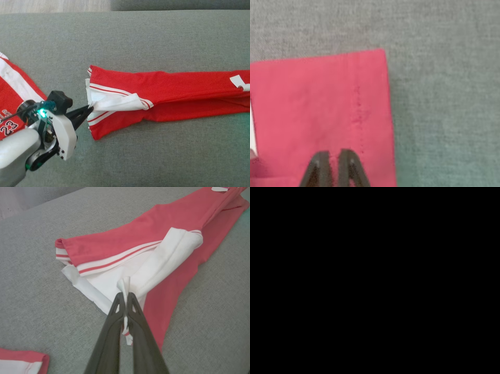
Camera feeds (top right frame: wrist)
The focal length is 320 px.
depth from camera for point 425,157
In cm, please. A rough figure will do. 14
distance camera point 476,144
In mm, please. 138
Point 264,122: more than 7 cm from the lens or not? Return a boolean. true
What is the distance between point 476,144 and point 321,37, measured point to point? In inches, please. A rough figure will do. 4
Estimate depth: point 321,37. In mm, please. 163
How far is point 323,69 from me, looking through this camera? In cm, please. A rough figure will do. 14
